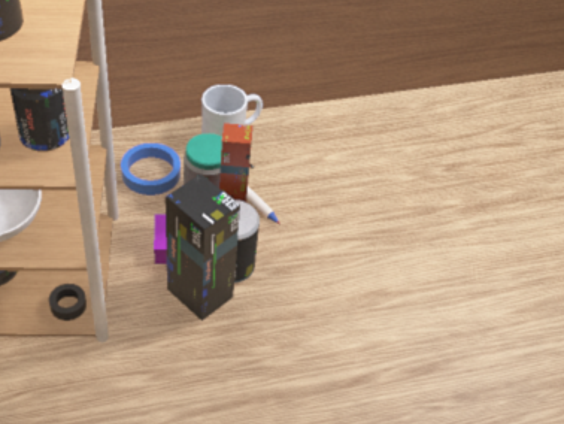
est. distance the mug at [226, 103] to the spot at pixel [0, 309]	0.51 metres
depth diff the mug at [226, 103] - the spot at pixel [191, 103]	-1.33 metres
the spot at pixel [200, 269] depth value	1.14 metres
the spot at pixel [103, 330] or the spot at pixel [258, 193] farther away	The spot at pixel [258, 193]
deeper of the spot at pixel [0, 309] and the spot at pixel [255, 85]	The spot at pixel [255, 85]
